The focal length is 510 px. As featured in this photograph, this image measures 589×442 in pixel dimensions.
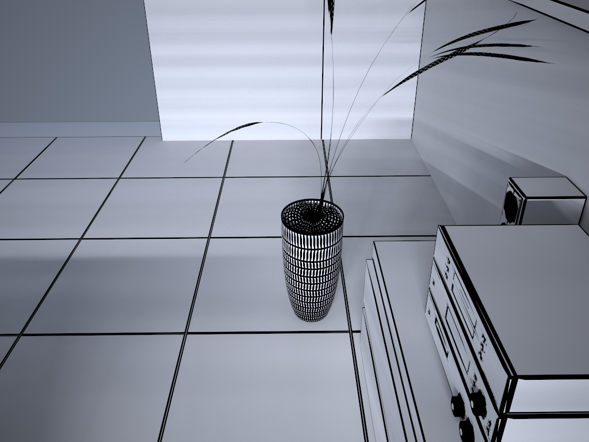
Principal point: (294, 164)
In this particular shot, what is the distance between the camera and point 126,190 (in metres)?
2.80

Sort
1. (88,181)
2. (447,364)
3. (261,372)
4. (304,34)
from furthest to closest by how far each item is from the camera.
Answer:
(304,34)
(88,181)
(261,372)
(447,364)

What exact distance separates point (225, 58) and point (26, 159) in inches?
54.6

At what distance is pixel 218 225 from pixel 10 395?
3.64 feet

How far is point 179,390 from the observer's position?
5.36ft

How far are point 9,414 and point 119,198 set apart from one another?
4.29 ft

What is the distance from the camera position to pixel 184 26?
3.06 m

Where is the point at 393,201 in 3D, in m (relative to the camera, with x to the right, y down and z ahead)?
(0.53, 0.19, 2.68)

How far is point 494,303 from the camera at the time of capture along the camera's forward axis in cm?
94

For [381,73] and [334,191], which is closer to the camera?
[334,191]

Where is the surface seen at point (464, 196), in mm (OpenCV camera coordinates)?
(795, 149, 2370)

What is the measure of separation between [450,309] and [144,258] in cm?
154

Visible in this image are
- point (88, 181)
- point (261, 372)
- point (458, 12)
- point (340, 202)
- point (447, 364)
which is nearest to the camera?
point (447, 364)

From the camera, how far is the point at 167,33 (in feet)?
10.1

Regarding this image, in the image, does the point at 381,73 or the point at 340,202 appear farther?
the point at 381,73

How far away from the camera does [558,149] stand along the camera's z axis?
60.3 inches

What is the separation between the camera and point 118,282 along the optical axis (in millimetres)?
2108

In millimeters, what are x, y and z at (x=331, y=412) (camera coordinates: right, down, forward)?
(112, 763, 1558)

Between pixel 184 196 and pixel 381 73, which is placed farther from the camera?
pixel 381 73

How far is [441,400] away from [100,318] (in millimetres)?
1348

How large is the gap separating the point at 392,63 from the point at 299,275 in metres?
1.85

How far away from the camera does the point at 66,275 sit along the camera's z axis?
215cm

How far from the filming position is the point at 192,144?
11.0 ft
